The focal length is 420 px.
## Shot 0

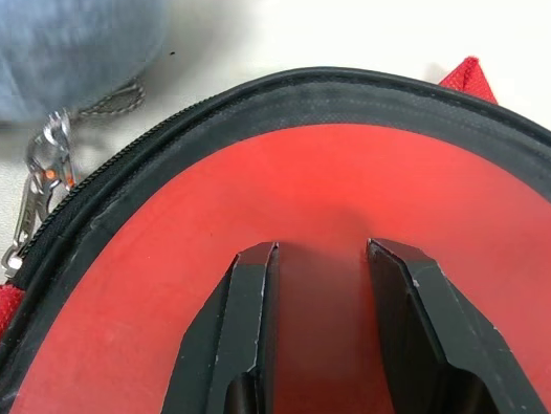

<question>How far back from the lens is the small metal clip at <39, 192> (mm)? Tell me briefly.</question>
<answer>111 mm, roughly.</answer>
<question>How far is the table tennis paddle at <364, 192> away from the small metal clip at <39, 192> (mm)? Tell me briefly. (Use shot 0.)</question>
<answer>Somewhere around 88 mm.</answer>
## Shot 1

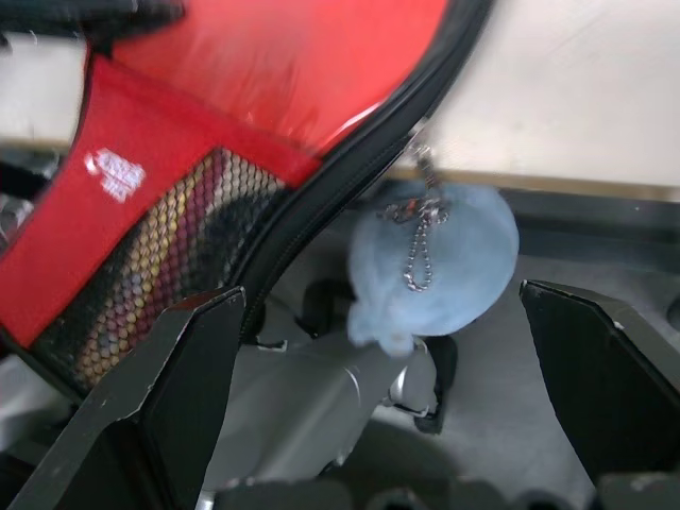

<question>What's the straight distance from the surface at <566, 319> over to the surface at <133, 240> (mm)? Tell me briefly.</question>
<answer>Approximately 150 mm.</answer>
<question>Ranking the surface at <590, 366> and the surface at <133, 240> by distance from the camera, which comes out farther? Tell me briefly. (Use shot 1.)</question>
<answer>Looks like the surface at <133, 240>.</answer>
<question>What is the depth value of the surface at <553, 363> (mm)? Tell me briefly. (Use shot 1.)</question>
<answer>88 mm or so.</answer>
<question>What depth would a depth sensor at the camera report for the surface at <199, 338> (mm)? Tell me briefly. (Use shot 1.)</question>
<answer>Roughly 75 mm.</answer>
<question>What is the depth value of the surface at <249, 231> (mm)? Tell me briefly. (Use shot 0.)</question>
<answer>Estimated at 106 mm.</answer>
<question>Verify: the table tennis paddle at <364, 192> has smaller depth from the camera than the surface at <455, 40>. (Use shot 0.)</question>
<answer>Yes.</answer>
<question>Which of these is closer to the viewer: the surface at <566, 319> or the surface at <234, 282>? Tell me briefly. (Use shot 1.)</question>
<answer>The surface at <566, 319>, it seems.</answer>
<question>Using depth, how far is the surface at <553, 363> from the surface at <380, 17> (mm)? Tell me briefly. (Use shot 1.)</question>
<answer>Roughly 125 mm.</answer>
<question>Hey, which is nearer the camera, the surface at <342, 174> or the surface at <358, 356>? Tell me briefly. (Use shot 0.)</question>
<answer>Closer: the surface at <358, 356></answer>
